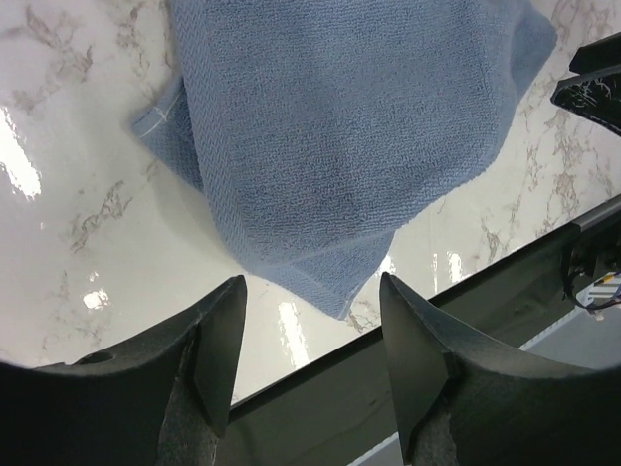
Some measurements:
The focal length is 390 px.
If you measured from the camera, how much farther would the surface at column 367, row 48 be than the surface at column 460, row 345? About 10.2 cm.
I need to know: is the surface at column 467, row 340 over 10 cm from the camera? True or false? False.
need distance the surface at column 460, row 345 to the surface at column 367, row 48 About 15.1 cm.
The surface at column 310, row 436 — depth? About 30.5 cm.
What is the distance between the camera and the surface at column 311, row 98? About 17.9 cm.
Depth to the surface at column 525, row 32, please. About 22.8 cm.
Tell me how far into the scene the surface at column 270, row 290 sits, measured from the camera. About 24.5 cm.
